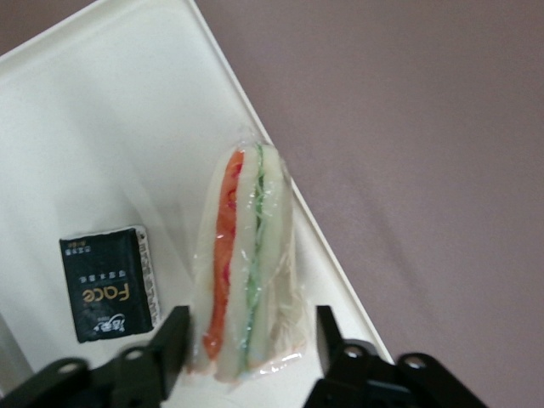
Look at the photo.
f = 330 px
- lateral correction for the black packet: left
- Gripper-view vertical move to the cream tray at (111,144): up
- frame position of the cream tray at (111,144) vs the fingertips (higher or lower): higher
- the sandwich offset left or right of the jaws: left: 0.5 cm
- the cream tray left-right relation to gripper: left
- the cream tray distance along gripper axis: 10.4 cm
